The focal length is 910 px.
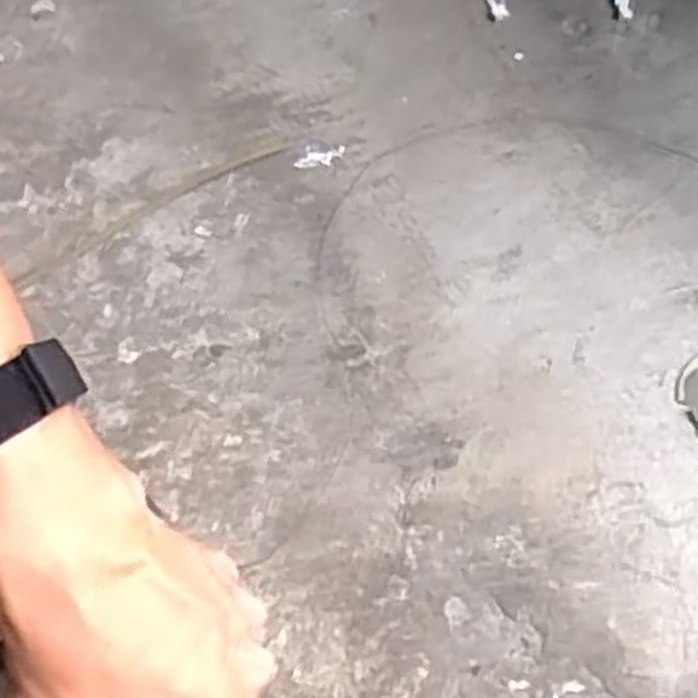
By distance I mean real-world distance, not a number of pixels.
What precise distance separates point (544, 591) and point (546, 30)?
36.8cm

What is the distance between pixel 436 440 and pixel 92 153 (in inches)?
11.67

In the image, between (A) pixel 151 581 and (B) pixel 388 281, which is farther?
(B) pixel 388 281

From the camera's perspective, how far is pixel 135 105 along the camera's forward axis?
617 millimetres

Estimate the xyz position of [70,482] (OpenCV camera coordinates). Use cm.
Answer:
(-8.7, 4.1, 30.5)

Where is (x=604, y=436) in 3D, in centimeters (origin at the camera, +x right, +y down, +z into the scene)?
(13.9, 4.7, 49.3)

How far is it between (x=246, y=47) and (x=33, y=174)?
0.163 meters

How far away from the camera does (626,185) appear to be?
547 millimetres

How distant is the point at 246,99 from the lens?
0.607 m

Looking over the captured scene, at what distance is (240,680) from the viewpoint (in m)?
0.355

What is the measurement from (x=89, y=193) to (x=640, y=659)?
421 mm

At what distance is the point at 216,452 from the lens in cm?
51.6

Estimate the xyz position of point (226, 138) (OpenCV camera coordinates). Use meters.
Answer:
(-0.080, -0.139, 0.600)

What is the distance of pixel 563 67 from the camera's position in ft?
1.927

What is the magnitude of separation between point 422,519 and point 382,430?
5.3 cm

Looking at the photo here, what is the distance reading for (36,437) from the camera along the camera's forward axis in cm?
29.8

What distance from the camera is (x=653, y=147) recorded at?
556 millimetres

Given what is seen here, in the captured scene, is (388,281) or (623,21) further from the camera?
(623,21)

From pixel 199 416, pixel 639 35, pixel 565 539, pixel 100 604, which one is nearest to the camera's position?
pixel 100 604

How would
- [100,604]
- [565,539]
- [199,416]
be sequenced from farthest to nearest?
1. [199,416]
2. [565,539]
3. [100,604]

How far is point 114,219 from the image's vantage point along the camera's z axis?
1.917ft

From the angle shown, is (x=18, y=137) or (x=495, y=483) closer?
(x=495, y=483)

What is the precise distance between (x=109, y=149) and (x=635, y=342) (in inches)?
14.07
